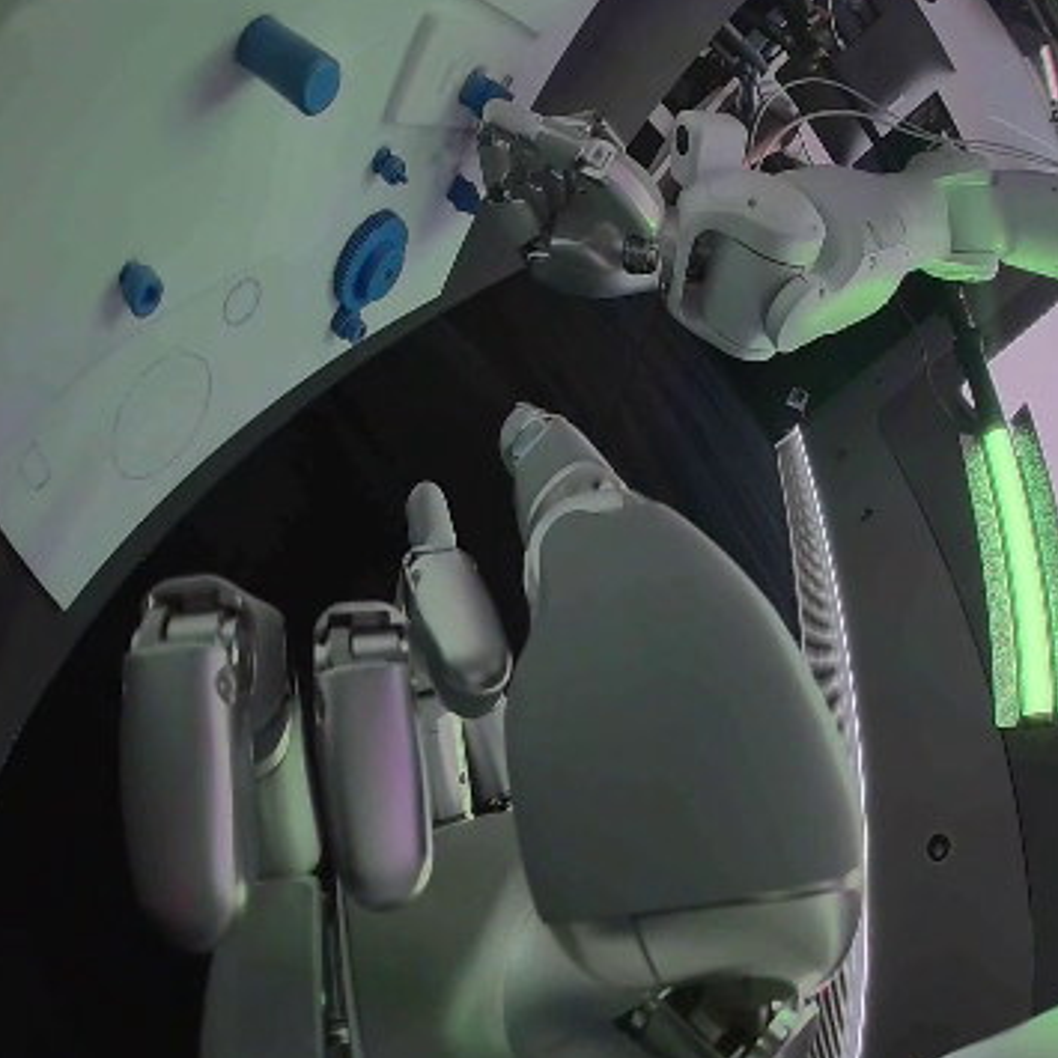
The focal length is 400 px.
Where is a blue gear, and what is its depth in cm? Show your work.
Position in the image: (371, 263)
Edges: (337, 331), (395, 214)
Apparent span = sqrt((395 - 337)^2 + (331 - 214)^2) = 131 px
Real span ≈ 7.7 cm
Distance = focal length * real span / apparent span = 400 * 7.7 / 131 = 23.5 cm
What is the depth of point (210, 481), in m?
0.23
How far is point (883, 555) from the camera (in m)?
1.35
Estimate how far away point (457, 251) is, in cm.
34.4
